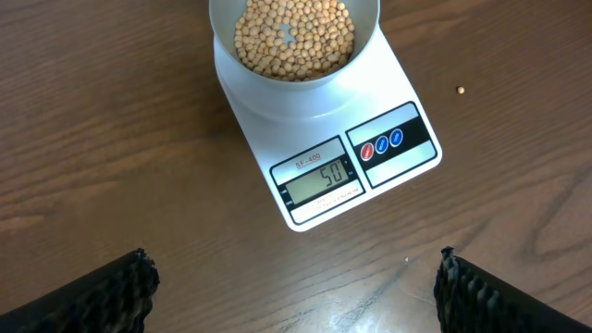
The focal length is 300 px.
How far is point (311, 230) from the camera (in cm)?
27.0
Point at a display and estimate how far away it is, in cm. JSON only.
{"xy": [319, 180], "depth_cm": 25.8}
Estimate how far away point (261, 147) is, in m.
0.256
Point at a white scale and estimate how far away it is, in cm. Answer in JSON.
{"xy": [342, 139], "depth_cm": 26.0}
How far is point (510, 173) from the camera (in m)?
0.278
